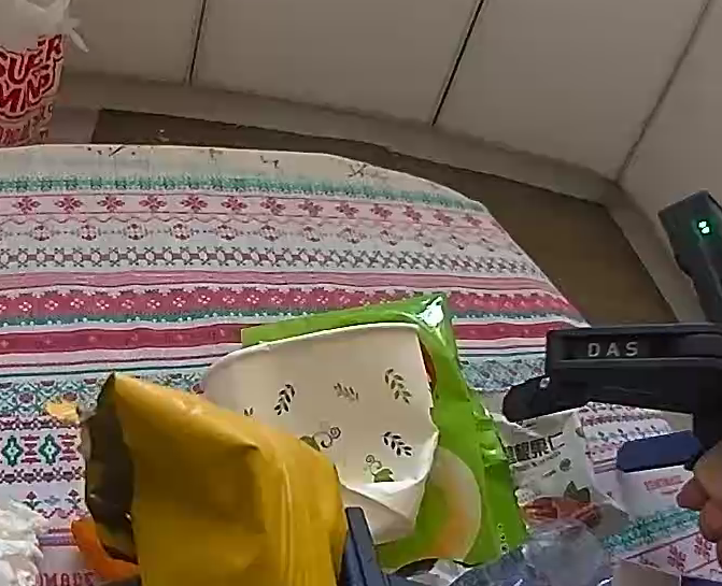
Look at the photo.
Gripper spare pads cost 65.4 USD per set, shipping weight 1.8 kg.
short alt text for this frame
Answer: Food packaging piled on a patterned cloth
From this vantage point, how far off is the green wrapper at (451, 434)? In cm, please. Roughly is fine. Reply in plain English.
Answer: The camera is 26 cm from the green wrapper at (451, 434).
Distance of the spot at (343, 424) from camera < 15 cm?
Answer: nope
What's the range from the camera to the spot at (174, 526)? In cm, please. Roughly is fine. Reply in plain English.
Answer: 8 cm from the camera.
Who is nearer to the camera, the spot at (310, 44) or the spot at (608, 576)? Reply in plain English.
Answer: It's the spot at (608, 576).
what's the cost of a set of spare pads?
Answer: A set of spare pads costs 65.4 USD.
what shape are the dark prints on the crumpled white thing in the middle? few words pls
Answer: Small leafy sprigs
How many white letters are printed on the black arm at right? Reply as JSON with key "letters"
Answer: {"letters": 3}
